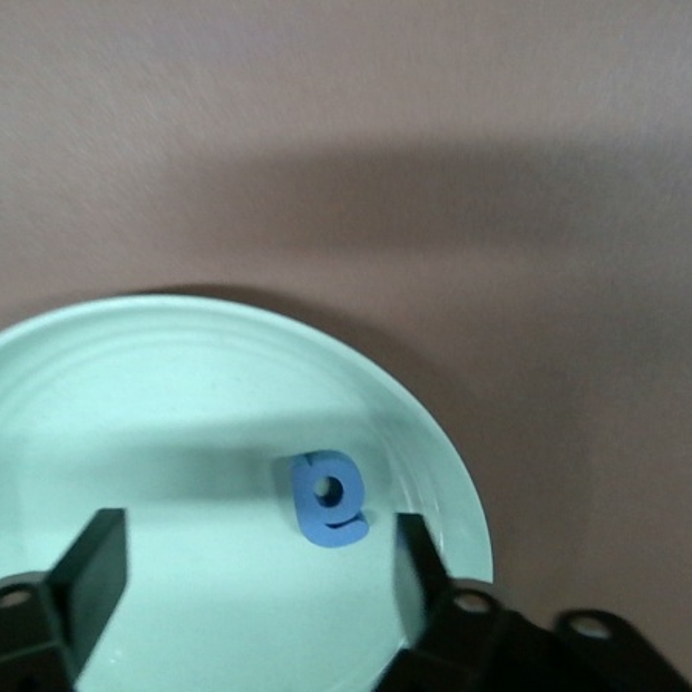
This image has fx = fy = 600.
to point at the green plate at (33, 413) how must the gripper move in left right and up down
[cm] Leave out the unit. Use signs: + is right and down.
(-7.7, -3.1)
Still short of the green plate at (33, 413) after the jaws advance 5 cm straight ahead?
No.
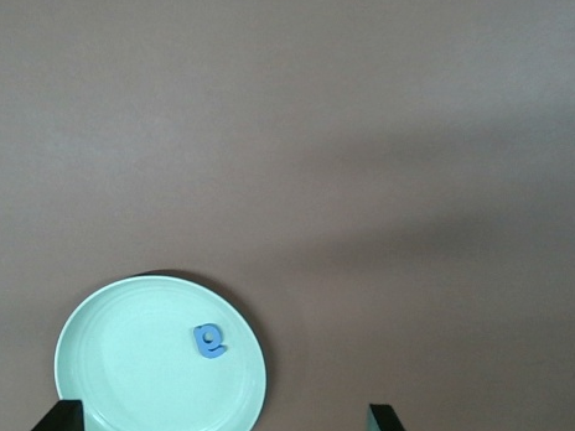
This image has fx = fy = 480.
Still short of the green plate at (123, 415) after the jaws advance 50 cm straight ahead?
No.
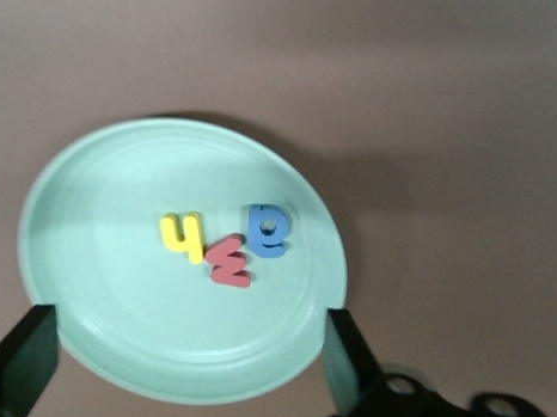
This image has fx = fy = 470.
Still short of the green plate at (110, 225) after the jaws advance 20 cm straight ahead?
No.
